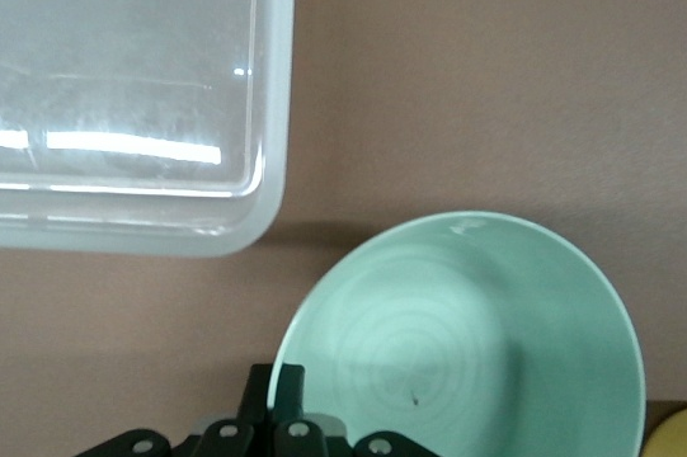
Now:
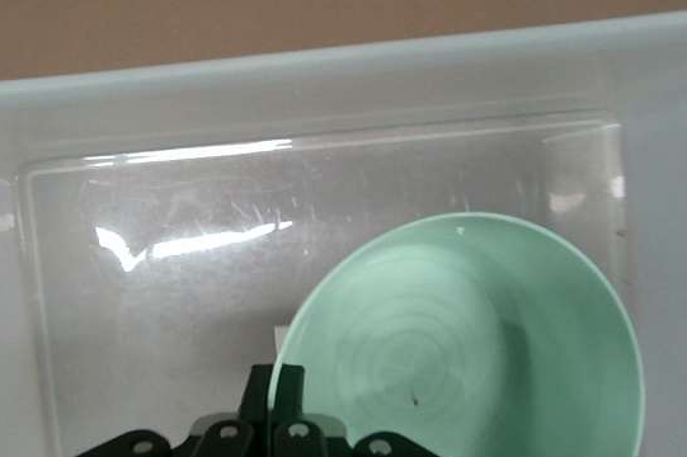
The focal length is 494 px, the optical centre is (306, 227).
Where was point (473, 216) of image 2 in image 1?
moved
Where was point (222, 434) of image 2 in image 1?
on the gripper
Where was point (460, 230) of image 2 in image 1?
moved
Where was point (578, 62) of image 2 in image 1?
out of view
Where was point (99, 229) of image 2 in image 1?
out of view
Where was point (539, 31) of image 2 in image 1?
out of view
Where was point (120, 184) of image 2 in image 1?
out of view
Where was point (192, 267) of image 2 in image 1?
out of view
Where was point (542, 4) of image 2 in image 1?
out of view
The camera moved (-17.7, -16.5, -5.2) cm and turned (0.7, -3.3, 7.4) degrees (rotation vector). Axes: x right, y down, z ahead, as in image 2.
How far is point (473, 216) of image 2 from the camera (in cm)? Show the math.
Match in image 1: it moved, so can't triangulate
Depth by eye ≈ 15.1 cm
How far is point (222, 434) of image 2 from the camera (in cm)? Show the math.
Match in image 1: it moves with the camera, so can't triangulate
Depth by eye ≈ 11.7 cm
